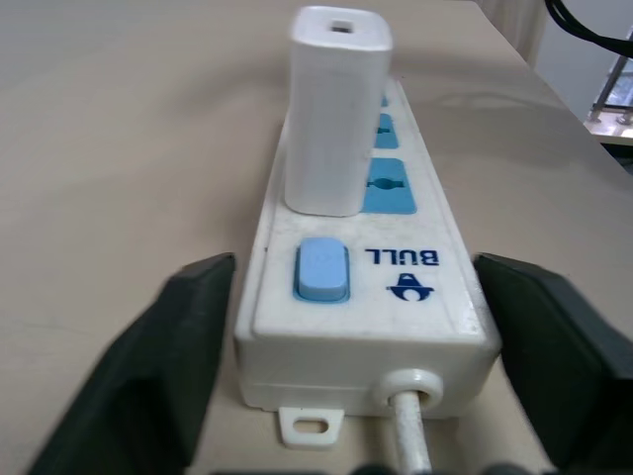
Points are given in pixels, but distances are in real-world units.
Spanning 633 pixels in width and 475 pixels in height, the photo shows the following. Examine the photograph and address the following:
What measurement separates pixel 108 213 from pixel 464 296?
0.138 m

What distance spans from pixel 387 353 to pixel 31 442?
0.291 feet

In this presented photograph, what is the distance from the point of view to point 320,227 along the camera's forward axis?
4.23 inches

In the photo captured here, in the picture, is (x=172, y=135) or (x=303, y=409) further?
(x=172, y=135)

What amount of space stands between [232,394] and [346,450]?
3.3 cm

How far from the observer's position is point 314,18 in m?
0.094

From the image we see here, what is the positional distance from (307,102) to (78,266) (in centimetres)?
10.2

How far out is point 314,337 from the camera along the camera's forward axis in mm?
83

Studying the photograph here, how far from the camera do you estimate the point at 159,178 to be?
7.05 inches

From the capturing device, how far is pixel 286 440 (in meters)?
0.095

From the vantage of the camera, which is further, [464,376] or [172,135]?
[172,135]

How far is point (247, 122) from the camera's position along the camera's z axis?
0.229 metres

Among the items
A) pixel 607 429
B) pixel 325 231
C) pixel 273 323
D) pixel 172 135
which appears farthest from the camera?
pixel 172 135

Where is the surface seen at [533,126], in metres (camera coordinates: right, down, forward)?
(0.138, -0.072, 0.247)

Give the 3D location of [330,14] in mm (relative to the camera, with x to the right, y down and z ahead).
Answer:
(4, -56, 97)

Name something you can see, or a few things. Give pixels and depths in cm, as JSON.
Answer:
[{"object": "white charger", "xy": [336, 108], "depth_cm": 8.7}, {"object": "blue switch", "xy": [322, 268], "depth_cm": 9.2}]

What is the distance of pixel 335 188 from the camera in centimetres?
10.4

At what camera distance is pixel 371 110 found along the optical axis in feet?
0.292
